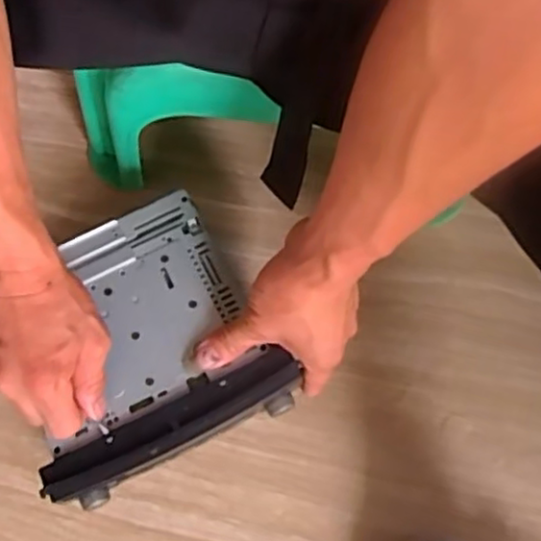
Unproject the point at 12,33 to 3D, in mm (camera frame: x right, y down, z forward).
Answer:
(-144, -133, 359)

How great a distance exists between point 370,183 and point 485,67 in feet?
0.304

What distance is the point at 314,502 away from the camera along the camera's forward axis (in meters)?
0.581

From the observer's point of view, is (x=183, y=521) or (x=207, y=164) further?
(x=207, y=164)

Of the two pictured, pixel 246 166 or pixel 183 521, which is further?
pixel 246 166

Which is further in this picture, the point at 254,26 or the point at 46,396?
the point at 46,396

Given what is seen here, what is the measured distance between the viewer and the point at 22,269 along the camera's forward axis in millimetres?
411

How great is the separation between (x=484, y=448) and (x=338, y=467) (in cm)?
12.2

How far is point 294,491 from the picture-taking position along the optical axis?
0.582 m

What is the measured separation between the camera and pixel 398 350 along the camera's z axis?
622 mm

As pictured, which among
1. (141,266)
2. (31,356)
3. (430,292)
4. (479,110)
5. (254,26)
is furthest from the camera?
(430,292)

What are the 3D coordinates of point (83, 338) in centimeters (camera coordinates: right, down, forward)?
(-12.3, 4.5, 43.6)

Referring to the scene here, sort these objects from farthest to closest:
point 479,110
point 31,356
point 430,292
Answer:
1. point 430,292
2. point 31,356
3. point 479,110

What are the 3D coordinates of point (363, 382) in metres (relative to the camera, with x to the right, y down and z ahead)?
(0.079, 0.097, 0.608)

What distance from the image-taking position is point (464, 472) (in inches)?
23.36

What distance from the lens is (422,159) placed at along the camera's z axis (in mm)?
297

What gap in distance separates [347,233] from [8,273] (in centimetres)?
21.1

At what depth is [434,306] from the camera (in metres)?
0.636

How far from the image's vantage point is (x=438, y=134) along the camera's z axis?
0.280 meters

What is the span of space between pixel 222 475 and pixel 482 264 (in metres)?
0.304

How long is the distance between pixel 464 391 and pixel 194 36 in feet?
1.324

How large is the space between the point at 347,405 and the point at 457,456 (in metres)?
0.098

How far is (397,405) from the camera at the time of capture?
1.994 ft
